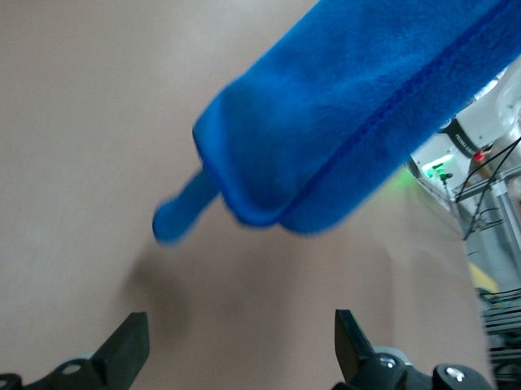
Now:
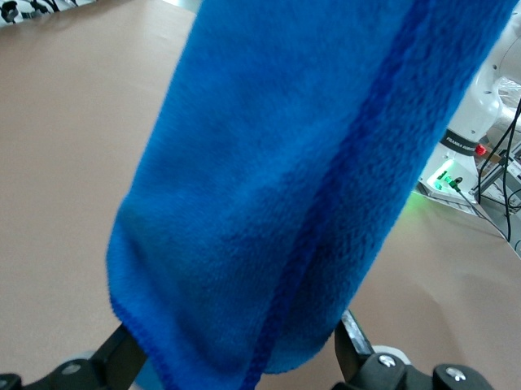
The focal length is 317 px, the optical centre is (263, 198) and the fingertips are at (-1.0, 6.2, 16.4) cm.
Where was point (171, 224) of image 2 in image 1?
[273, 94]
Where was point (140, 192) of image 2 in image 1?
[255, 71]
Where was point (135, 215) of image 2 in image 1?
[243, 87]
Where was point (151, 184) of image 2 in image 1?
[266, 66]
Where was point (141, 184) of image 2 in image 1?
[258, 65]
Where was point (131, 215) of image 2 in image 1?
[239, 88]
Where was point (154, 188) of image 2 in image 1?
[267, 69]
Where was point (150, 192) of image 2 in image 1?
[263, 72]
